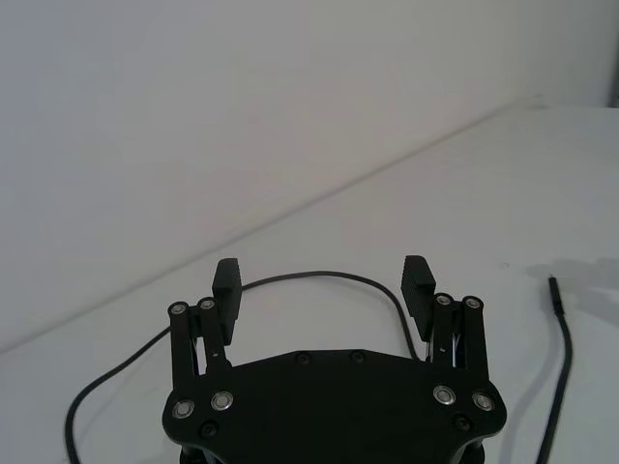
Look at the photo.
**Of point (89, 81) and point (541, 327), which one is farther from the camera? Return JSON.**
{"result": "point (89, 81)"}

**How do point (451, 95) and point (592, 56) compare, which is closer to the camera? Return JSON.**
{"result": "point (451, 95)"}

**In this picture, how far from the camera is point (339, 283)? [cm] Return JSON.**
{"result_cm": 39.3}

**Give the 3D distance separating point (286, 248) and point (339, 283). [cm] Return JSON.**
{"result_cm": 9.7}

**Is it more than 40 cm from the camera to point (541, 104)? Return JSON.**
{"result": true}

